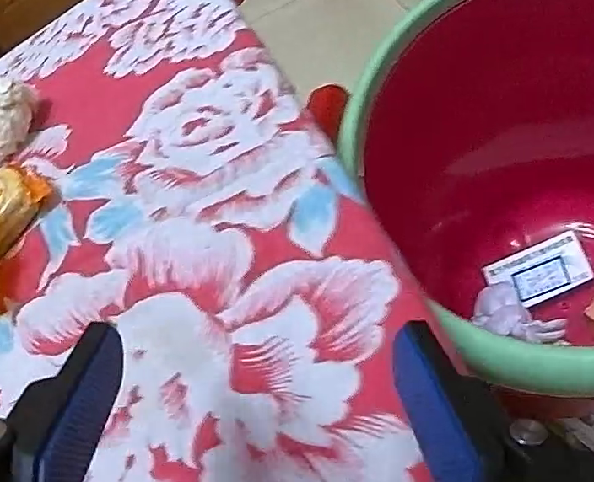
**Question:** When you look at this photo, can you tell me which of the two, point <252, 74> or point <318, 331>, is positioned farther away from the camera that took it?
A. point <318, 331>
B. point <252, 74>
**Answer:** B

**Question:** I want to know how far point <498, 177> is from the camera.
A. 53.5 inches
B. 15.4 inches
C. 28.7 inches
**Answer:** B

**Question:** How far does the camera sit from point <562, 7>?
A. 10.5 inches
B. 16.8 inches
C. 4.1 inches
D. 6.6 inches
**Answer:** A

